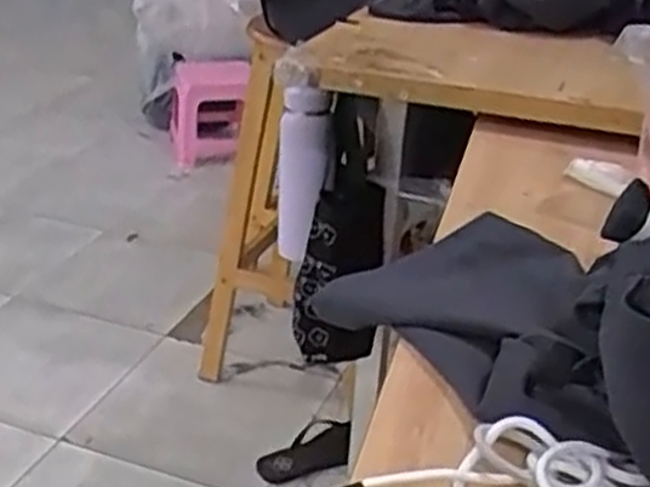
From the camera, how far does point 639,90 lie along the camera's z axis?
94.6cm

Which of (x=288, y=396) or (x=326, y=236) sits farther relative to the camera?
(x=288, y=396)

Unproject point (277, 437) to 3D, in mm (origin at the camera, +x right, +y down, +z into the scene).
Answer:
(-91, 367, 1755)

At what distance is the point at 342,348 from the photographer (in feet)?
4.477

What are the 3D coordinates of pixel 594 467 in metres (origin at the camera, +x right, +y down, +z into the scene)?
(0.146, 0.122, 0.518)

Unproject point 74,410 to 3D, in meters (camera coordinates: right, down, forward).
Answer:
(-0.489, 0.326, 1.798)

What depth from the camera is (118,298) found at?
7.195 feet

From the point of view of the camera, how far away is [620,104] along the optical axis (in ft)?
3.213

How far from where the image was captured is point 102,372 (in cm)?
188.5

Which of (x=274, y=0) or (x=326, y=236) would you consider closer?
(x=326, y=236)

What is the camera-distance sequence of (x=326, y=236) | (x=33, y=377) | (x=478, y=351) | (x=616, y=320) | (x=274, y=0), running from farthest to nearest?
(x=33, y=377)
(x=274, y=0)
(x=326, y=236)
(x=478, y=351)
(x=616, y=320)

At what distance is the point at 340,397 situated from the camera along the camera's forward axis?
1.851 meters

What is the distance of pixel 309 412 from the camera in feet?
5.962

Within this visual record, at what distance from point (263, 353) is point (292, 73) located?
3.454 feet

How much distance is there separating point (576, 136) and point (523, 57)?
16.4 cm

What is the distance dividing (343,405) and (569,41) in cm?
88.3

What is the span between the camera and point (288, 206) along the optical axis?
1358 millimetres

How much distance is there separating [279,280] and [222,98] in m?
1.273

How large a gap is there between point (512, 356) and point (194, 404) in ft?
4.512

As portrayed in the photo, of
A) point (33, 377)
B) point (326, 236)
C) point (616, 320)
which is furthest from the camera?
point (33, 377)

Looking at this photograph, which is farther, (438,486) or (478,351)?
(478,351)

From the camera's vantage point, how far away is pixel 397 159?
1.349 meters

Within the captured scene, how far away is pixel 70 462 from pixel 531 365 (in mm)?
1299
